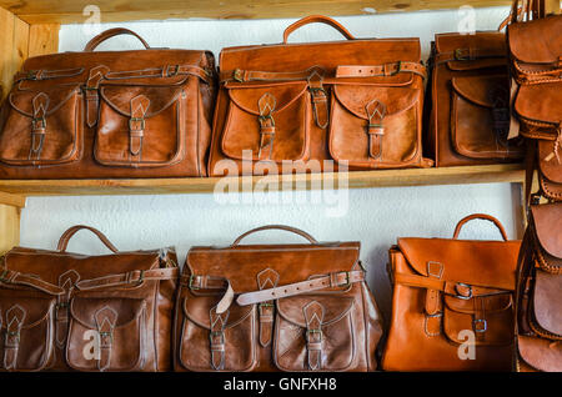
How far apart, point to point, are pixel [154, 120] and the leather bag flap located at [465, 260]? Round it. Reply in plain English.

A string stretched from pixel [154, 120] to the leather bag flap located at [465, 260] would measure 2 feet.

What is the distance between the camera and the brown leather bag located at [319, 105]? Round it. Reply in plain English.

Seen from the camera, the brown leather bag located at [319, 105] lies at a depth of 5 feet.

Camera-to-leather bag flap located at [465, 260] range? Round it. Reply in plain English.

Measured from the camera, the leather bag flap located at [465, 260] is 5 feet away.

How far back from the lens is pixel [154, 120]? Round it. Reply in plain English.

Pixel [154, 120] lies at roughly 5 feet from the camera.

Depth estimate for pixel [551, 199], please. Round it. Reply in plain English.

By my estimate, pixel [551, 199] is 4 feet from the camera.

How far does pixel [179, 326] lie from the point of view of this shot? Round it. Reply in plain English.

The distance from the camera to pixel [179, 326] is 5 feet.

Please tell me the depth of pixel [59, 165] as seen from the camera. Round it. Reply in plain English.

The estimated depth of pixel [59, 165] from the camera is 5 feet.

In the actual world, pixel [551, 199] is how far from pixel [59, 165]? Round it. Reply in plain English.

From pixel [551, 199] to pixel [59, 165] it is 3 feet.

